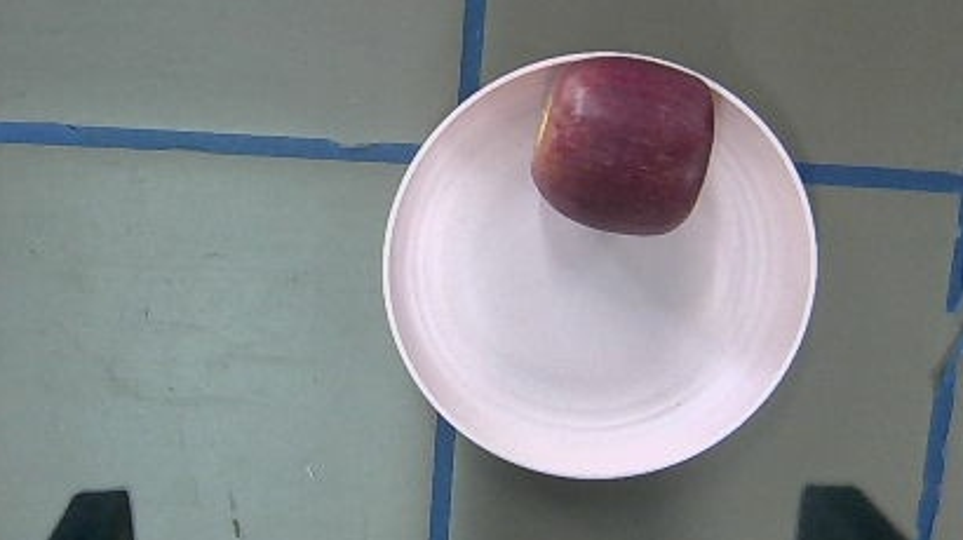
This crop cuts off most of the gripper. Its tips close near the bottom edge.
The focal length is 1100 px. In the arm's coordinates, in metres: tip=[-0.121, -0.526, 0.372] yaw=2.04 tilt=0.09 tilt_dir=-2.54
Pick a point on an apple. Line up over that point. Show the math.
Apple: pixel (623, 151)
Where the gripper would land: (435, 244)
Gap right in the image: about 0.075 m
Gap up in the image: about 0.045 m
Image right, in the arm's axes = (cos(yaw), sin(yaw)) = (cos(2.04), sin(2.04)) = (-0.452, 0.892)
Image up, in the arm's axes = (-sin(yaw), cos(yaw)) = (-0.892, -0.452)
Move = gap right * image right + gap up * image up = 0.075 * (-0.452, 0.892) + 0.045 * (-0.892, -0.452) = (-0.074, 0.047) m
Target = tip + move = (-0.121, -0.526) + (-0.074, 0.047) = (-0.195, -0.479) m
Length of the move = sqrt((-0.074)^2 + 0.047^2) = 0.088 m
Lined up before moving (within 0.02 m)? 0.088 >= 0.02, so no
